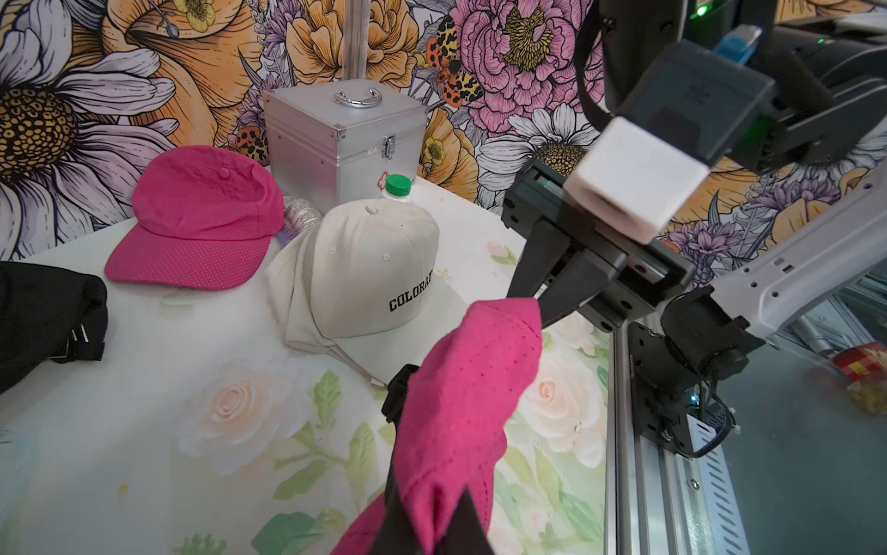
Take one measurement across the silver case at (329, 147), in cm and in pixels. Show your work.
Real span: about 28.1 cm
Opposite edges: (270, 155), (423, 136)
Span in the image = sqrt((423 - 270)^2 + (155 - 136)^2) = 154 px
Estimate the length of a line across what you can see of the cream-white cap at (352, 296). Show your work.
Real span: about 18.7 cm
Opposite edges: (281, 322), (432, 269)
Span in the image = sqrt((432 - 281)^2 + (322 - 269)^2) = 160 px
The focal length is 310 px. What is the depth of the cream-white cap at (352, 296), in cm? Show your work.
Distance from the camera = focal length * real span / span in the image = 310 * 18.7 / 160 = 36.2 cm
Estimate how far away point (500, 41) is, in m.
0.606
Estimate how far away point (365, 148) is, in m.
0.504
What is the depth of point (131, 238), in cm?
41.4
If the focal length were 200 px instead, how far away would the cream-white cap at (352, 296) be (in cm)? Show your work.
Distance from the camera = focal length * real span / span in the image = 200 * 18.7 / 160 = 23.4 cm
